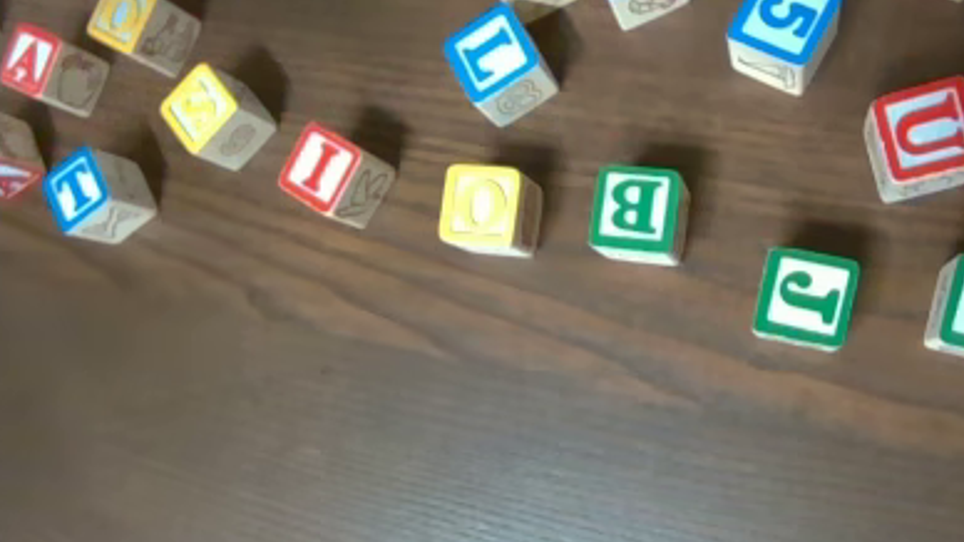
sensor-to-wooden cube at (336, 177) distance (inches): 13
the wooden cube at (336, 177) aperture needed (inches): 1
